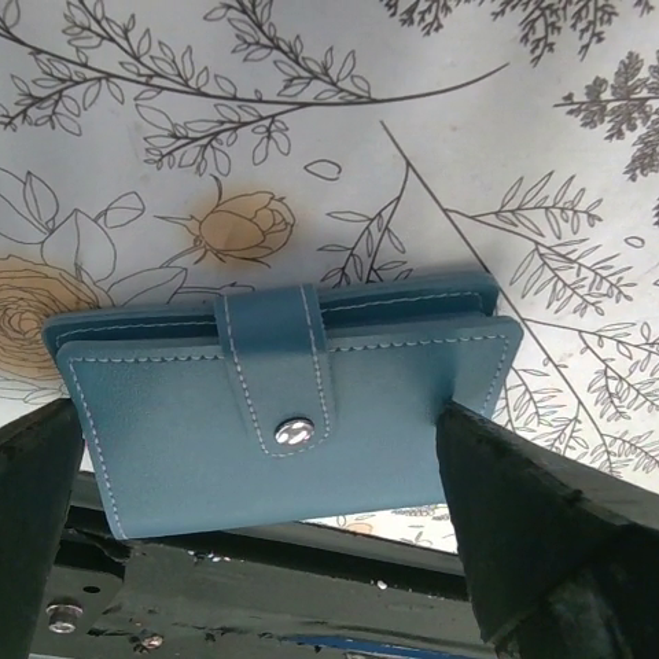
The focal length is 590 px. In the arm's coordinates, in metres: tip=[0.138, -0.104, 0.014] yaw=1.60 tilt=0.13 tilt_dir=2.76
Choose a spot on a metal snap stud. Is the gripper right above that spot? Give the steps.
Metal snap stud: at (295, 431)
Spot straight below the gripper: (255, 410)
Offset right in the image ~ 0.009 m
Offset up in the image ~ 0.003 m
Image right, in the arm's axes = (cos(yaw), sin(yaw)) = (cos(1.60), sin(1.60)) = (-0.029, 1.000)
Image up, in the arm's axes = (-sin(yaw), cos(yaw)) = (-1.000, -0.029)
Move = offset right * image right + offset up * image up = 0.009 * (-0.029, 1.000) + 0.003 * (-1.000, -0.029) = (-0.003, 0.009) m
New position = tip + move = (0.138, -0.104) + (-0.003, 0.009) = (0.135, -0.095) m
Length of the move = sqrt((-0.003)**2 + 0.009**2) = 0.009 m
Lined up (within 0.02 m)? 0.009 < 0.02, so yes
